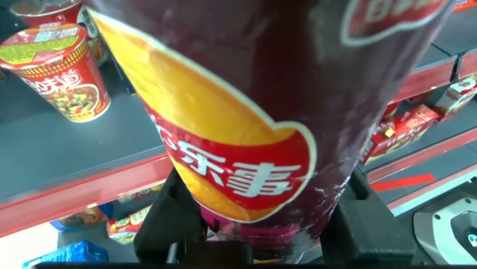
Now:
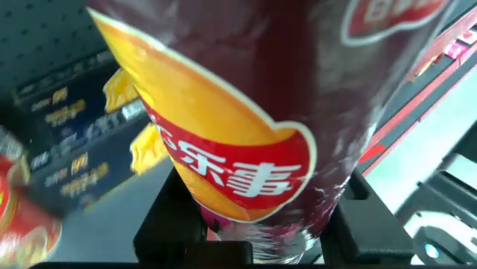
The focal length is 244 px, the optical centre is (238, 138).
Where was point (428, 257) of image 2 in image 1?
[468, 243]
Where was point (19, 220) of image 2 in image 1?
[85, 63]
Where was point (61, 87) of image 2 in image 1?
out of view
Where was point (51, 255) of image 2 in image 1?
[97, 116]
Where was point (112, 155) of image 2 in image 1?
hidden
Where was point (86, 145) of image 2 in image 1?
hidden
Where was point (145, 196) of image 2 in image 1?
hidden
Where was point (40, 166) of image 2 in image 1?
hidden
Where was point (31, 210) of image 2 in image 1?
[95, 65]
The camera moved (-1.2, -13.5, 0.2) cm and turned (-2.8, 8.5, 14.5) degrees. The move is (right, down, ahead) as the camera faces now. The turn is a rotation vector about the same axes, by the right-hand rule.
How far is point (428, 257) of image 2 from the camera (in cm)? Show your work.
Same point in image 1: (468, 243)
Lens distortion: small
Corrected for the turn = (468, 243) rotated by (2.8, -8.5, -14.5) degrees = (420, 169)
Disparity in y = 169 - 257 = -88 px
Pixels from centre = 169 - 138 = 31 px
Depth = (focal length × move down - pixels from centre × move ahead) / disparity = (244 × (-13.5) - 31 × 0.2) / (-88) = (-3294 - 6.2) / (-88) = -3300.2 / (-88) = 37.5 cm
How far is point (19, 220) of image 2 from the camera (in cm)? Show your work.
Same point in image 1: (85, 63)
Lens distortion: small
Corrected for the turn = (85, 63) rotated by (2.8, -8.5, -14.5) degrees = (8, 91)
Disparity in y = 91 - 220 = -129 px
Pixels from centre = 91 - 138 = -47 px
Depth = (focal length × move down - pixels from centre × move ahead) / disparity = (244 × (-13.5) - (-47) × 0.2) / (-129) = (-3294 - (-9.4)) / (-129) = -3284.6 / (-129) = 25.5 cm
